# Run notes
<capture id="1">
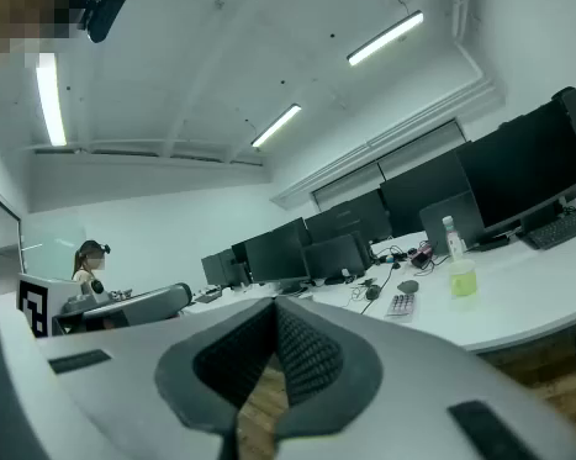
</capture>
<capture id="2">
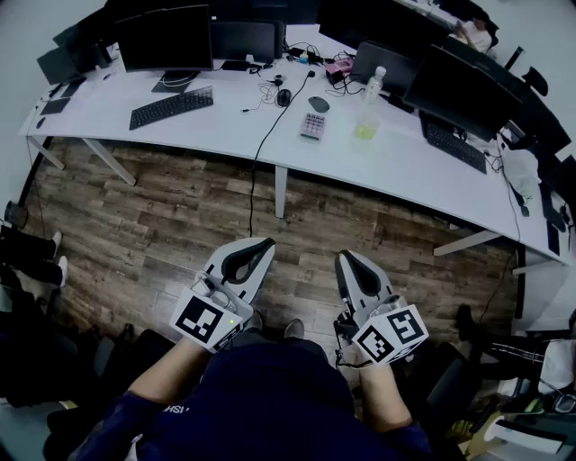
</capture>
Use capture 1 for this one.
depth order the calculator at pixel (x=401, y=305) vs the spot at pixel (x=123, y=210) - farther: The spot at pixel (x=123, y=210).
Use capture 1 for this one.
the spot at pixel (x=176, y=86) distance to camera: 1.92 m.
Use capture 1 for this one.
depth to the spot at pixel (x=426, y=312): 0.51 m.
